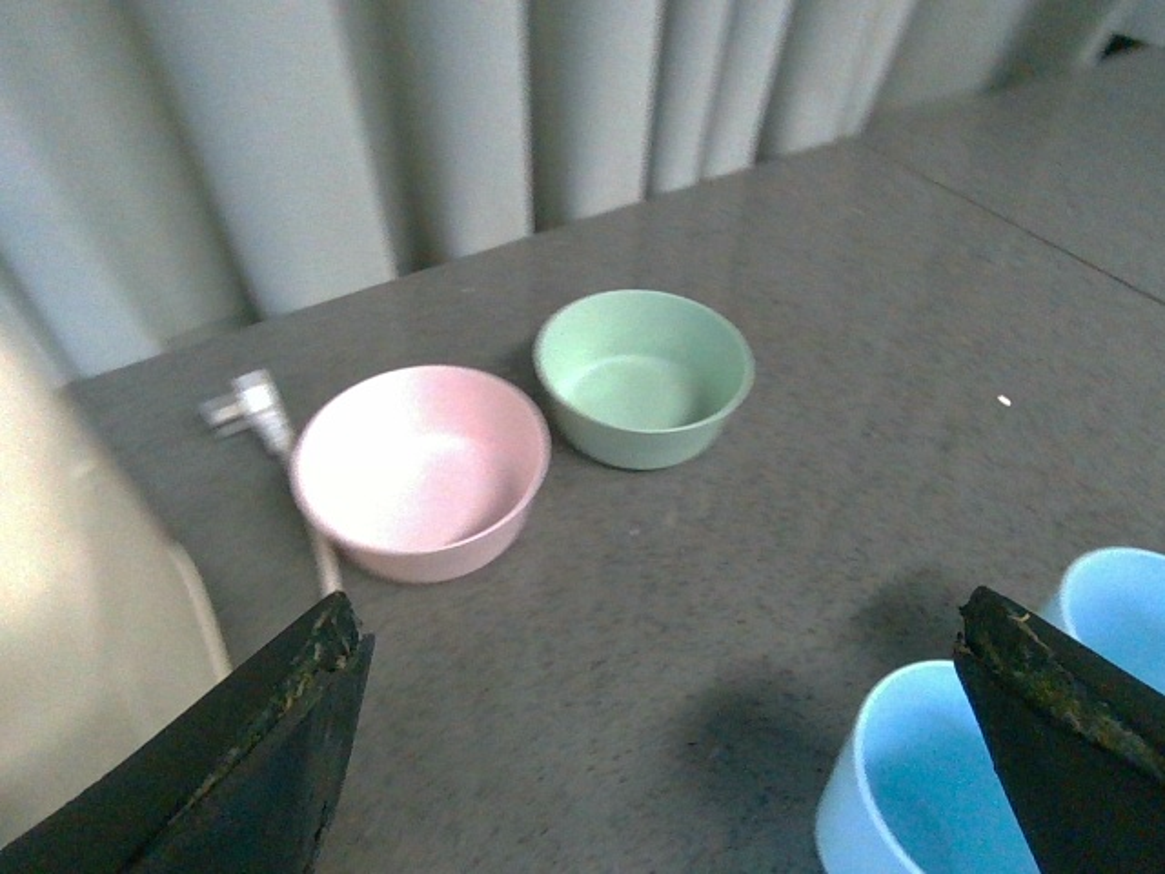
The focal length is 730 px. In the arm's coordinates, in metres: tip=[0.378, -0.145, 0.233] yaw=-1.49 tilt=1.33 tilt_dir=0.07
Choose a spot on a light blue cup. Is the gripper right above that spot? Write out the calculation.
Light blue cup: at (1111, 599)
Spot straight below the gripper: below the picture
Error right in the picture ~ 0.210 m
Error up in the picture ~ 0.105 m
Picture right, in the arm's axes = (cos(yaw), sin(yaw)) = (cos(-1.49), sin(-1.49)) = (0.081, -0.997)
Picture up, in the arm's axes = (-sin(yaw), cos(yaw)) = (0.997, 0.081)
Move = error right * picture right + error up * picture up = 0.210 * (0.081, -0.997) + 0.105 * (0.997, 0.081) = (0.122, -0.201) m
Goal = tip + move = (0.378, -0.145) + (0.122, -0.201) = (0.500, -0.346) m
Distance to move = sqrt(0.122**2 + (-0.201)**2) = 0.235 m
Lined up (within 0.02 m)? 0.235 >= 0.02, so no
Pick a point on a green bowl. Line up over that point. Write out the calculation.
Green bowl: at (645, 372)
Spot straight below the gripper: below the picture
Error right in the picture ~ 0.042 m
Error up in the picture ~ 0.296 m
Picture right, in the arm's axes = (cos(yaw), sin(yaw)) = (cos(-1.49), sin(-1.49)) = (0.081, -0.997)
Picture up, in the arm's axes = (-sin(yaw), cos(yaw)) = (0.997, 0.081)
Move = error right * picture right + error up * picture up = 0.042 * (0.081, -0.997) + 0.296 * (0.997, 0.081) = (0.299, -0.018) m
Goal = tip + move = (0.378, -0.145) + (0.299, -0.018) = (0.677, -0.163) m
Distance to move = sqrt(0.299**2 + (-0.018)**2) = 0.300 m
Lined up before moving (within 0.02 m)? 0.300 >= 0.02, so no
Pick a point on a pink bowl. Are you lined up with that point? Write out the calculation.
Pink bowl: at (419, 468)
Spot straight below the gripper: below the picture
Error right in the picture ~ -0.082 m
Error up in the picture ~ 0.211 m
Picture right, in the arm's axes = (cos(yaw), sin(yaw)) = (cos(-1.49), sin(-1.49)) = (0.081, -0.997)
Picture up, in the arm's axes = (-sin(yaw), cos(yaw)) = (0.997, 0.081)
Move = error right * picture right + error up * picture up = -0.082 * (0.081, -0.997) + 0.211 * (0.997, 0.081) = (0.204, 0.099) m
Goal = tip + move = (0.378, -0.145) + (0.204, 0.099) = (0.582, -0.046) m
Distance to move = sqrt(0.204**2 + 0.099**2) = 0.227 m
Lined up (within 0.02 m)? 0.227 >= 0.02, so no
